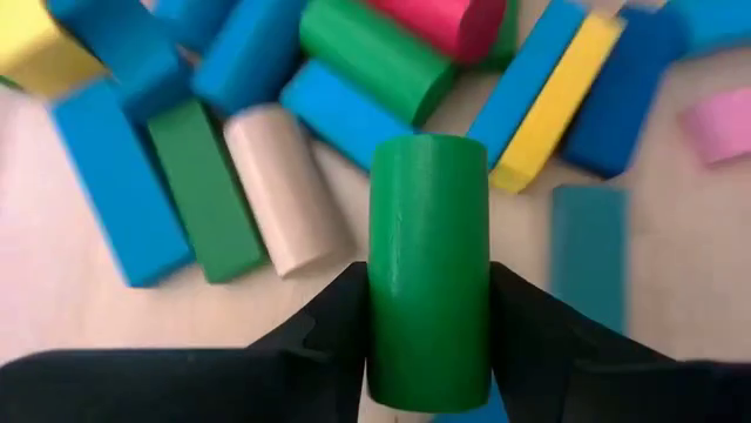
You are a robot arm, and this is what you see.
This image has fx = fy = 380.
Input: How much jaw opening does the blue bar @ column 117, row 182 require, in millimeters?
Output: Roughly 29 millimetres.
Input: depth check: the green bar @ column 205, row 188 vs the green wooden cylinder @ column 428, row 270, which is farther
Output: The green bar is the farther one.
